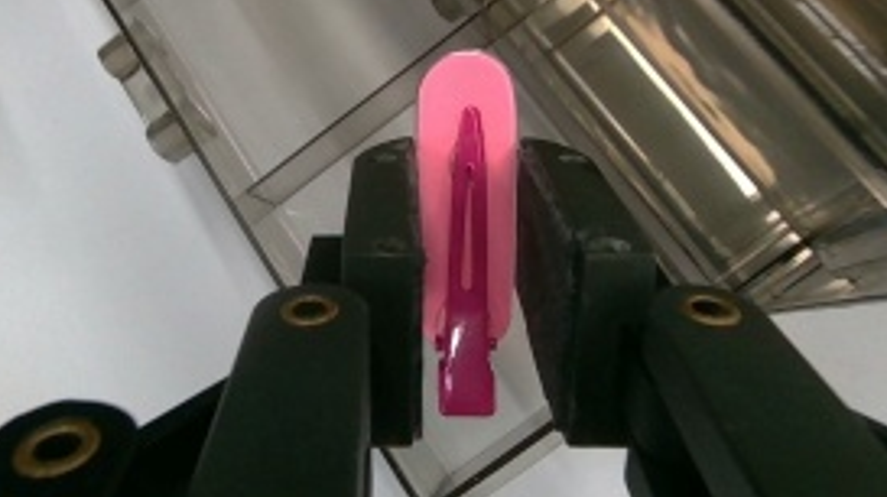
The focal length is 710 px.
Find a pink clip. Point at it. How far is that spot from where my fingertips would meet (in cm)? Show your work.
Where the fingertips would meet: pixel (467, 203), depth ~ 11.2 cm
Pink clip: pixel (466, 115), depth ~ 9.4 cm
Ahead = object depth - fingertip depth = 9.4 - 11.2 = -1.8 cm
Right of the fingertips ~ -0.2 cm
Down from the fingertips ~ -1.3 cm
Distance = sqrt(ahead**2 + right**2 + down**2) = sqrt((-1.8)**2 + (-0.2)**2 + (-1.3)**2) = 2.2 cm
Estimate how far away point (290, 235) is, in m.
0.20
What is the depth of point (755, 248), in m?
0.18
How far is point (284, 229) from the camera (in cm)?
19.8
